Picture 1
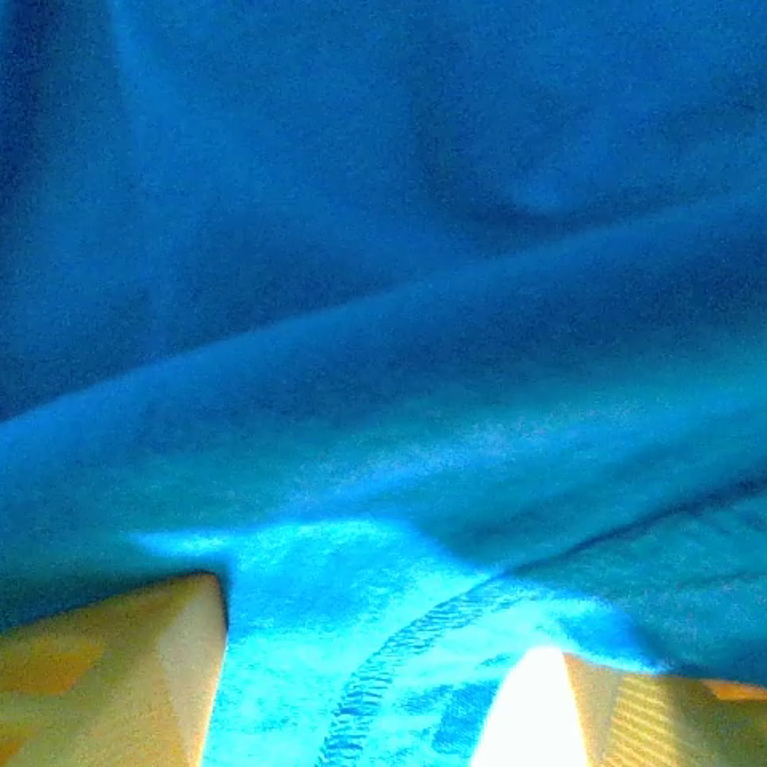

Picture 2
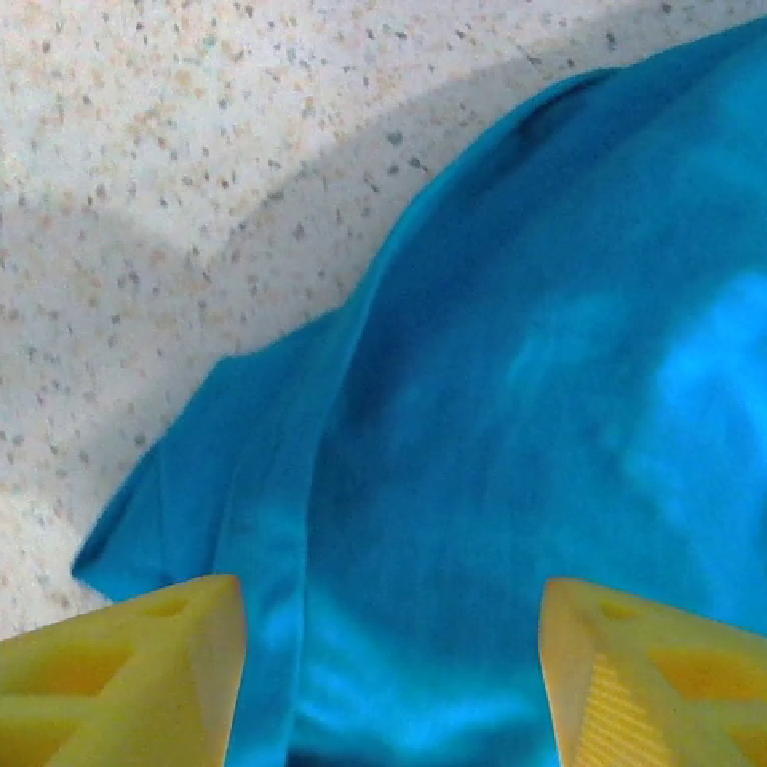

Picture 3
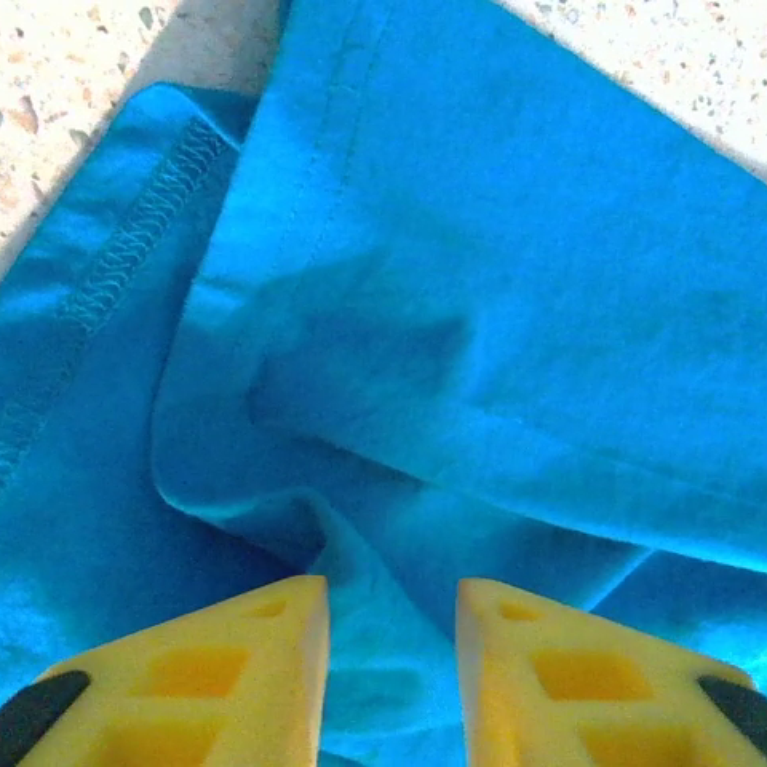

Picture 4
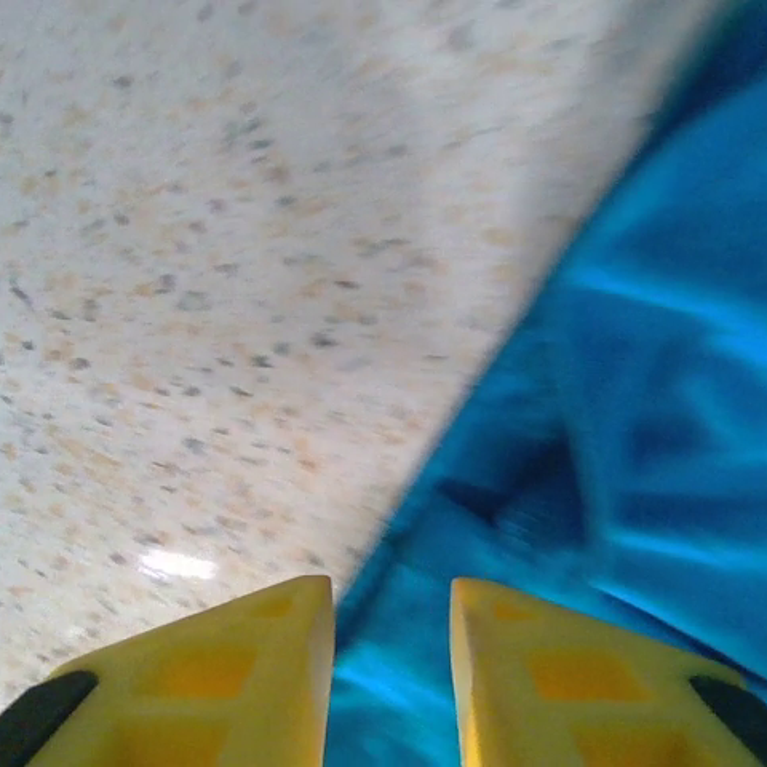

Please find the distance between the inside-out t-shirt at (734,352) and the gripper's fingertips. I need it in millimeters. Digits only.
81
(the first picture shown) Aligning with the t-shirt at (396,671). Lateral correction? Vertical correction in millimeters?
1 to the right, 2 down
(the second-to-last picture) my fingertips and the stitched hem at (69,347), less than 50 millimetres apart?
no
